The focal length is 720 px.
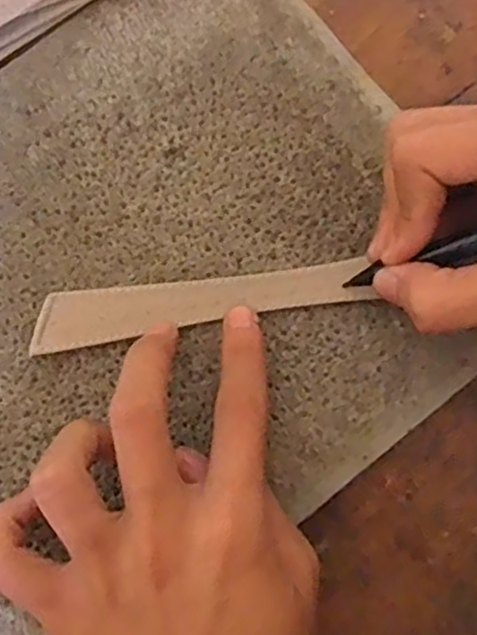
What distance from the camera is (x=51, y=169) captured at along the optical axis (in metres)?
0.290

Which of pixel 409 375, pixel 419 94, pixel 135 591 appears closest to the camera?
pixel 135 591

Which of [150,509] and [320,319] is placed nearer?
[150,509]

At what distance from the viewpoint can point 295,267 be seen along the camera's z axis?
285 mm

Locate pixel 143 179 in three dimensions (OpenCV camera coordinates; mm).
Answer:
(-39, -57, 291)

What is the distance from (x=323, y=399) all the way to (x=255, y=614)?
0.083 m

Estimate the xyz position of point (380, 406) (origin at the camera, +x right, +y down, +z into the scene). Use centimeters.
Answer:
(5.4, 3.3, 27.5)

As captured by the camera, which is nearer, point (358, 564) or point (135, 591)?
point (135, 591)

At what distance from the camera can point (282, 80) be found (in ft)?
0.975

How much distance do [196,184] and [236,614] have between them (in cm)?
16.1

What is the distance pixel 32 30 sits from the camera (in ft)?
0.967

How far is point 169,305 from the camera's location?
0.278 meters

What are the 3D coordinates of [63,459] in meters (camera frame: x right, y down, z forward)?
(-0.056, 0.045, 0.231)

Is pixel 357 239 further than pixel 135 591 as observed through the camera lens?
Yes

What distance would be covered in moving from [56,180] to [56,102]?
0.112 feet

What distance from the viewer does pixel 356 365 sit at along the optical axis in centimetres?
27.9

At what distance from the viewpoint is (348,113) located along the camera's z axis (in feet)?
0.971

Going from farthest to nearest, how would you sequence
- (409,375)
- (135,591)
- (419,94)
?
(419,94)
(409,375)
(135,591)

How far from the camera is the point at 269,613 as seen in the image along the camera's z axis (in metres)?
0.227

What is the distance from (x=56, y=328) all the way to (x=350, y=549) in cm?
14.2

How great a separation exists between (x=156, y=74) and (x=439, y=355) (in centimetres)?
16.3

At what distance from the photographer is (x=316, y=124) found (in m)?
0.295

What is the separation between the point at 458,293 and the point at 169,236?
11.6cm
